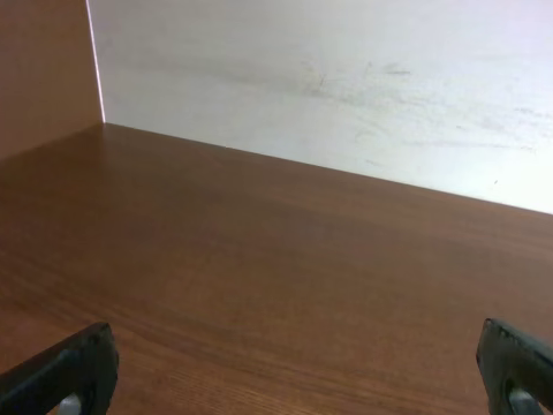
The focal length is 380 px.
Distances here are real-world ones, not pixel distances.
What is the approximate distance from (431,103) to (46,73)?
0.604m

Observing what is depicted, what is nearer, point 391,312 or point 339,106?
point 391,312

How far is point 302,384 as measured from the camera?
27.9 centimetres

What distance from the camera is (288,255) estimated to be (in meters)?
0.418

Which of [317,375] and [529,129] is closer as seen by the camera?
[317,375]

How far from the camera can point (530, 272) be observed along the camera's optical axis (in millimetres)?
419

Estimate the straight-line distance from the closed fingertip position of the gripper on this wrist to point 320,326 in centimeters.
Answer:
24.8

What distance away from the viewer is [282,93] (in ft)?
1.995

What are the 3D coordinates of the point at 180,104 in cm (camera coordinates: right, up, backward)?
(-16.9, 18.3, -67.4)

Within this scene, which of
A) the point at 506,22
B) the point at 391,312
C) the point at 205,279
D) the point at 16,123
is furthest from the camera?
the point at 16,123

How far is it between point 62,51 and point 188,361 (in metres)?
0.584

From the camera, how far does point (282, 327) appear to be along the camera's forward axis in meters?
0.325

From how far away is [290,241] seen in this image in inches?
17.34

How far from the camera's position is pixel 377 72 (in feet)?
1.797

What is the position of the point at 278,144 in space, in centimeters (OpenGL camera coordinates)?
(0.4, 10.8, -64.9)

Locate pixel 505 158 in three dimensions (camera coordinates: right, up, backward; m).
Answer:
(0.347, 0.074, -0.543)

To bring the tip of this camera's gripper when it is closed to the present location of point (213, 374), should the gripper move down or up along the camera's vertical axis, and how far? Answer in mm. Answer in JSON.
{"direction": "down", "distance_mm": 91}

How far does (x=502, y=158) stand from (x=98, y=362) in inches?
23.85

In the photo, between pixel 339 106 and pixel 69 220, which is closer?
pixel 69 220

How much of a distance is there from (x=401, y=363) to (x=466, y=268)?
17.7 cm

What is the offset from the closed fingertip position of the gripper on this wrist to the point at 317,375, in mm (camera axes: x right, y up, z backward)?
(27, -95, -191)

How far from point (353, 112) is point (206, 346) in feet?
1.385

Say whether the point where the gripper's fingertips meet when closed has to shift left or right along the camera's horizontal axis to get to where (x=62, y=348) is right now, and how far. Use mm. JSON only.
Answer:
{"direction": "left", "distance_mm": 49}

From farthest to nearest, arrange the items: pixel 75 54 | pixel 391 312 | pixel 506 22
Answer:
pixel 75 54 > pixel 506 22 > pixel 391 312

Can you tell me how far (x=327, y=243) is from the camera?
441 mm

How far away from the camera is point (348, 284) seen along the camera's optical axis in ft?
1.252

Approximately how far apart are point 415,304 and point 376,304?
4.1 centimetres
